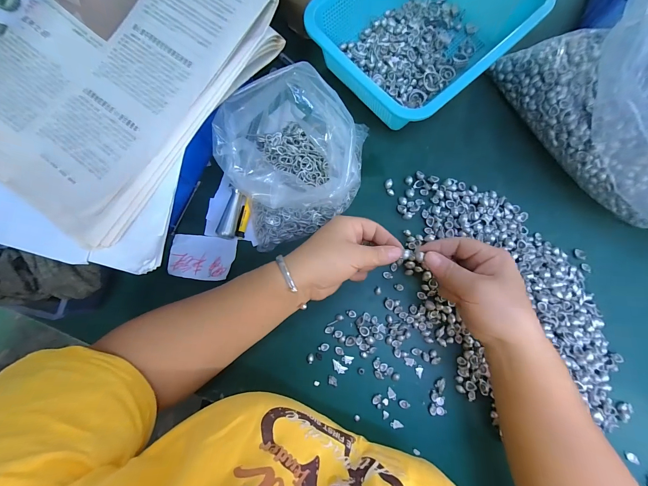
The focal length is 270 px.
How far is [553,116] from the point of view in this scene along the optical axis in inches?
13.09

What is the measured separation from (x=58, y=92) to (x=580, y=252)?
0.59 meters

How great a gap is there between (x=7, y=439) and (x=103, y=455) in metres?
0.04

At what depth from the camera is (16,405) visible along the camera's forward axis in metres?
0.16

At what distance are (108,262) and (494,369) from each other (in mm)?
364

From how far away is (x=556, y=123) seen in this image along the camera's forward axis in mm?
331

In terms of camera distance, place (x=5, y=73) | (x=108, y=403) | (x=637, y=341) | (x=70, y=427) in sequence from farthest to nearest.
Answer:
(x=637, y=341)
(x=5, y=73)
(x=108, y=403)
(x=70, y=427)

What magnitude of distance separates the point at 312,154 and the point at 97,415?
0.29 meters

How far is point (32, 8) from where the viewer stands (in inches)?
10.04

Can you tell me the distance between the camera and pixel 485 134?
1.281ft

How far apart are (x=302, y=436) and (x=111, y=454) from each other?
0.385 feet

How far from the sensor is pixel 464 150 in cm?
38.1

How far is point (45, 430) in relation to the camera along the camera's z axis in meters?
0.14

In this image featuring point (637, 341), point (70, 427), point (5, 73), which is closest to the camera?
point (70, 427)

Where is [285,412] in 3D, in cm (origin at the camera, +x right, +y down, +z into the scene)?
(-3.0, 13.3, 21.6)

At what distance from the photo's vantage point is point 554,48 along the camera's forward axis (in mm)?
336

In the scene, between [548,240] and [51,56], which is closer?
[51,56]

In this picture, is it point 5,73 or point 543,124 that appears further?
point 543,124

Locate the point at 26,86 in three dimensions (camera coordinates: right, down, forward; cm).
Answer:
(-26.7, -14.0, 24.6)

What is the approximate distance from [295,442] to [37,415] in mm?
152

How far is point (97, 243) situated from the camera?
0.24 meters

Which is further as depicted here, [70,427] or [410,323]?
[410,323]

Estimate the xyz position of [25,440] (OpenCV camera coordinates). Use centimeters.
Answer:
(-15.1, 9.9, 13.8)
